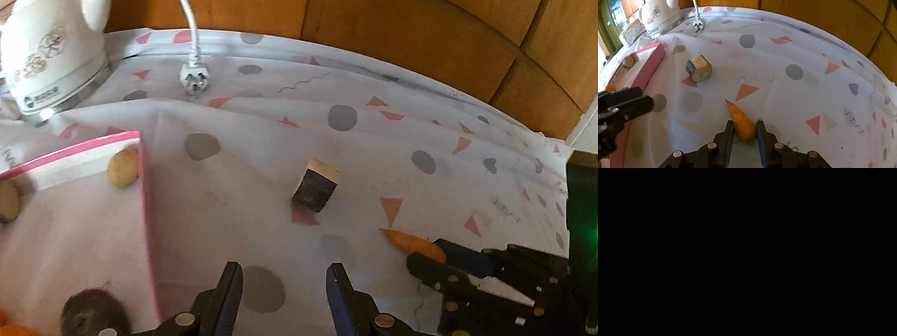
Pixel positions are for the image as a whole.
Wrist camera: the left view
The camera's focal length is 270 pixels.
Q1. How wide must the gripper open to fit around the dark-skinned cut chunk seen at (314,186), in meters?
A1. 0.023 meters

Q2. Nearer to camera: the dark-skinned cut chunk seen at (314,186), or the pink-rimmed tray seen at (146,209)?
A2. the pink-rimmed tray

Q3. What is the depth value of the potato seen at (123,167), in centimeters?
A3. 16.1 centimeters

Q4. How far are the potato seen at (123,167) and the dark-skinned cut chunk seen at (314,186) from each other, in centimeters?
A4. 13.6 centimeters

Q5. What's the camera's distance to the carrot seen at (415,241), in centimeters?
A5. 17.9 centimeters

